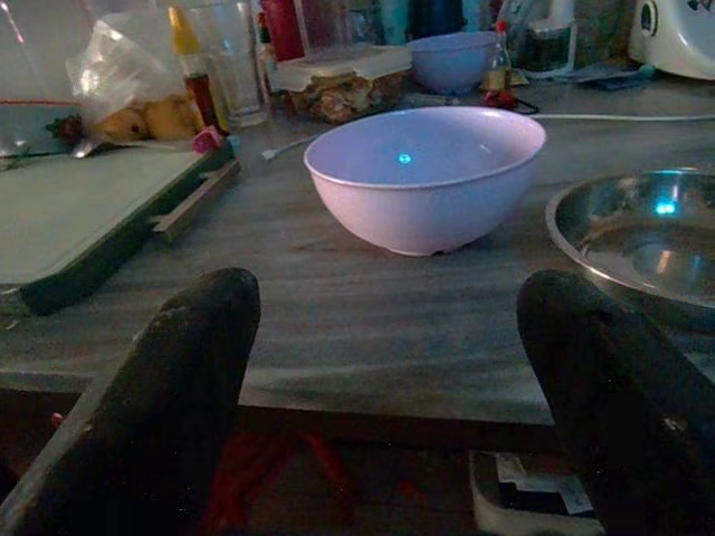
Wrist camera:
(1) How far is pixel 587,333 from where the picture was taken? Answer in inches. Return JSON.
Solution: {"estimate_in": 2.8}
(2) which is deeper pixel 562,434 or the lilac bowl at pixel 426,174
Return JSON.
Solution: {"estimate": "lilac bowl at pixel 426,174"}
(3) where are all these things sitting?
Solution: on a cluttered grey table or counter
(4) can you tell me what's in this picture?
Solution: two dark gripper fingers point towards a pale purple bowl on a cluttered table, with a shiny metal dish on the right, a board on the left, and bottles and containers behind.
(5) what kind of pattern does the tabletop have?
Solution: grey streaks, like wood grain or marble
